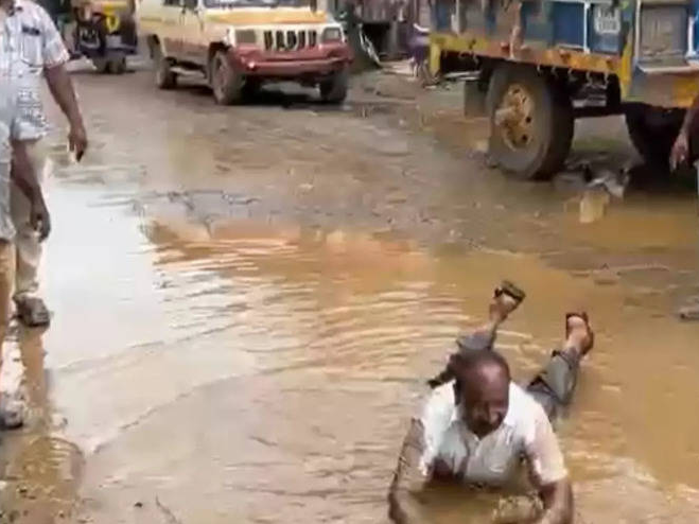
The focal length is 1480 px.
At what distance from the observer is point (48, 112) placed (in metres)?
17.5

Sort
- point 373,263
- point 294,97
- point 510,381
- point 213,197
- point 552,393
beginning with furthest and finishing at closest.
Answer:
point 294,97, point 213,197, point 373,263, point 552,393, point 510,381

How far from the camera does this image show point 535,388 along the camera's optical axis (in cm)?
576

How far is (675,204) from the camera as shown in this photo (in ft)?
35.1

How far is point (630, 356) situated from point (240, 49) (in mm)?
12421

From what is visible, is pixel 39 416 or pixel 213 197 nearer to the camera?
pixel 39 416

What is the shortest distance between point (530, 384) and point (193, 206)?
210 inches

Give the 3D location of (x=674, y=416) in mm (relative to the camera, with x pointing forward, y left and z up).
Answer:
(5729, -1270, -604)

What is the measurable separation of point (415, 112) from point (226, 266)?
887 cm

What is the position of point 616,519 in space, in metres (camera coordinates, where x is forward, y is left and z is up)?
(4.68, -0.85, -0.82)

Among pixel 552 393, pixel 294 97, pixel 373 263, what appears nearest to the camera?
pixel 552 393

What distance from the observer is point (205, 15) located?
1937 centimetres

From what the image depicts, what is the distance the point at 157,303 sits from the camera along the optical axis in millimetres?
7697

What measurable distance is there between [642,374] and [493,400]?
80.1 inches

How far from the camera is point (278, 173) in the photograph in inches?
489

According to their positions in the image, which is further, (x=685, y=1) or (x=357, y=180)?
(x=357, y=180)

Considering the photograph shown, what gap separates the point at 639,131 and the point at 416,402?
6.56m

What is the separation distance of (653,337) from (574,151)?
676 centimetres

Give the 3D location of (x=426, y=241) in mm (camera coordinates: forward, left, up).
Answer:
(9304, -488, 130)

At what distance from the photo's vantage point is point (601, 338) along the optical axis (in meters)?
6.90

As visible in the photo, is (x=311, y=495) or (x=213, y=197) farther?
(x=213, y=197)

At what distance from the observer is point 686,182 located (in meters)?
11.6

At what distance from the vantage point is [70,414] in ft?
19.2
